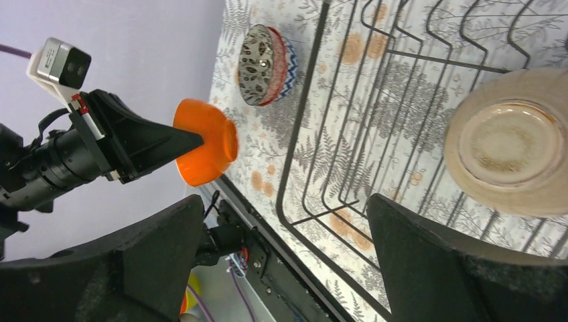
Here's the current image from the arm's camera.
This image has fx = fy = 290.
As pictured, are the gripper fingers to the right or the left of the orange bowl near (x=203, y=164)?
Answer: right
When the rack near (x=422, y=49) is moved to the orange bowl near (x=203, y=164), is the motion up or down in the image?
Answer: down
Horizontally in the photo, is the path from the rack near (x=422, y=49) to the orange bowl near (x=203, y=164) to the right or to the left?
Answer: left
